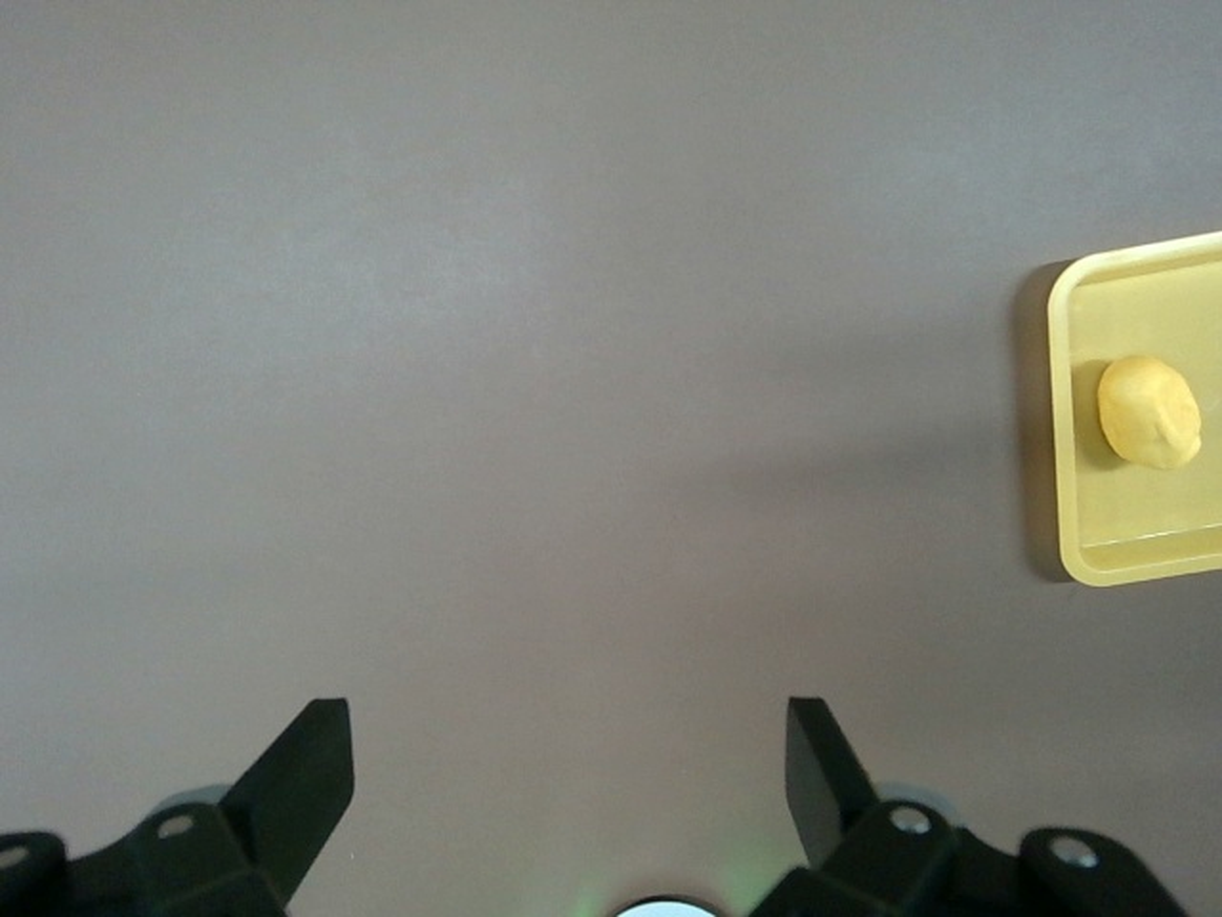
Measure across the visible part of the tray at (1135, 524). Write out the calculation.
Real span ~ 25.7 cm
Edges: (1135, 247), (1135, 579)
Span in the image = 579 - 247 = 332 px
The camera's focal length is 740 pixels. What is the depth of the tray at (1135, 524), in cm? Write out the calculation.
Depth = focal length * real span / span in the image = 740 * 25.7 / 332 = 57.3 cm
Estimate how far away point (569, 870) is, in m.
0.693
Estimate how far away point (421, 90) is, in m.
0.557
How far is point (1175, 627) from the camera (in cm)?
61.6
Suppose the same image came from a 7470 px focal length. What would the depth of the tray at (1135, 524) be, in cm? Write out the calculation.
Depth = focal length * real span / span in the image = 7470 * 25.7 / 332 = 578.2 cm
